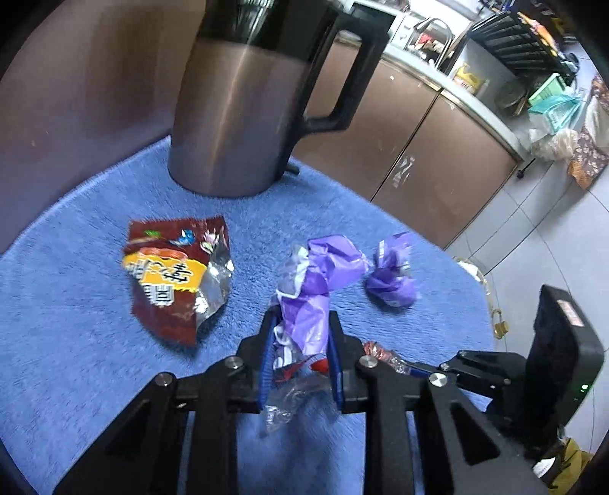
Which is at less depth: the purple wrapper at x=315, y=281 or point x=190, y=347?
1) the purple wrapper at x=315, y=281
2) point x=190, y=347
1)
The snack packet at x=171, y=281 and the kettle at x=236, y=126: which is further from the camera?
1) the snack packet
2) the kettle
2)
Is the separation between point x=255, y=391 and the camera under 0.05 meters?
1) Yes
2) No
2)
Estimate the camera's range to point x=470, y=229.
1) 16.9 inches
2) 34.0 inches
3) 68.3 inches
2)
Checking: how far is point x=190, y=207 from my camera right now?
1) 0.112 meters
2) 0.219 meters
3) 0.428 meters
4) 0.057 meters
2)
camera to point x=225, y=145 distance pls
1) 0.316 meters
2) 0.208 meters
2)
